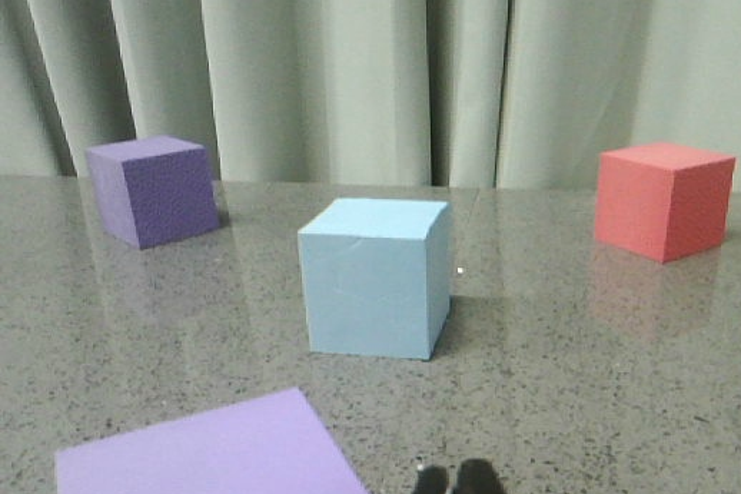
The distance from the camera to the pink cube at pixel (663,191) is 0.43 m.
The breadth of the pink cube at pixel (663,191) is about 0.08 m.
